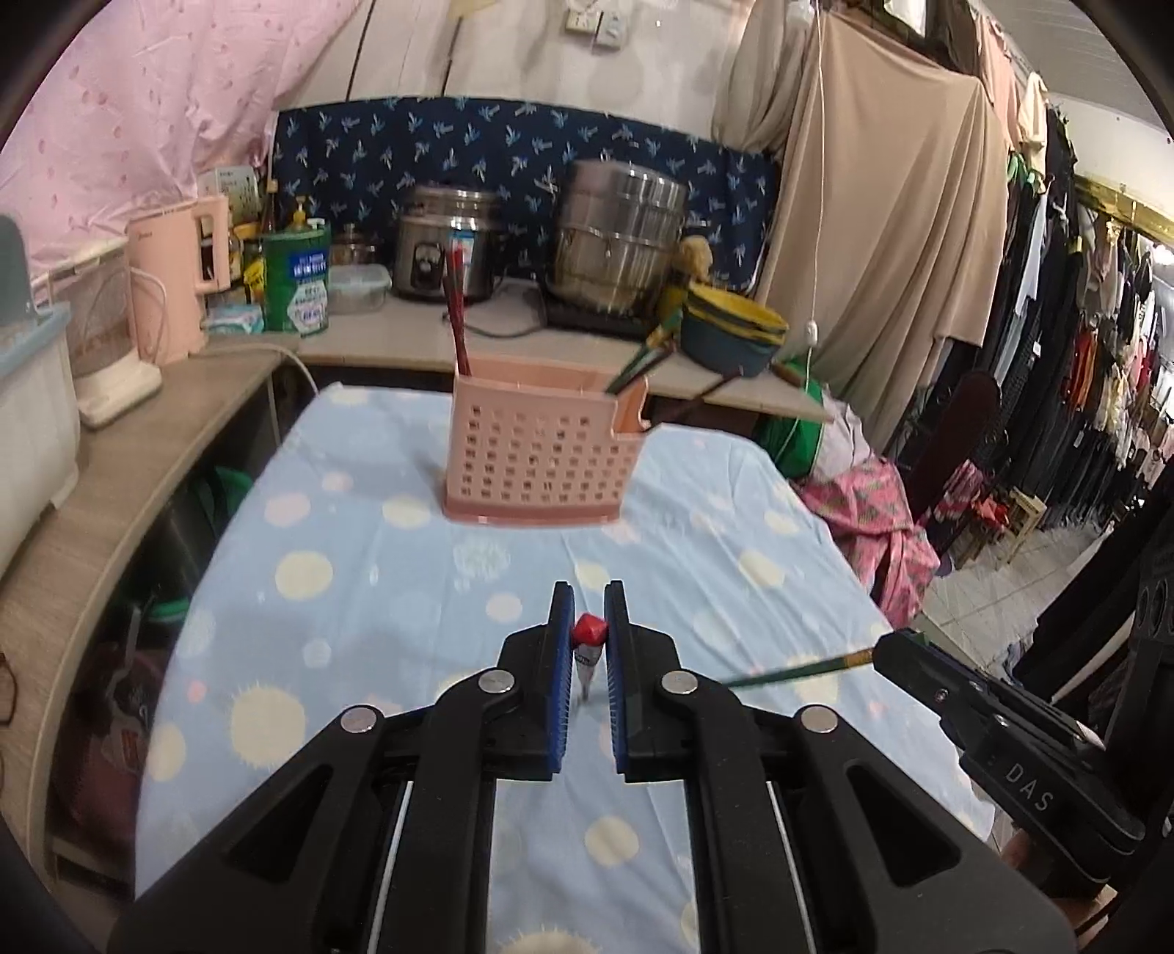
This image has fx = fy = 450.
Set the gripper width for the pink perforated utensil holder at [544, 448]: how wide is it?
17.7 centimeters

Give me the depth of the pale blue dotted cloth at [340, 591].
31.3 centimeters, roughly.

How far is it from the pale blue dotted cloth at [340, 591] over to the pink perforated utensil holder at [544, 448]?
That's roughly 21.2 centimeters.

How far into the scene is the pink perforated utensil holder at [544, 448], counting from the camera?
Estimated at 39.3 centimeters.

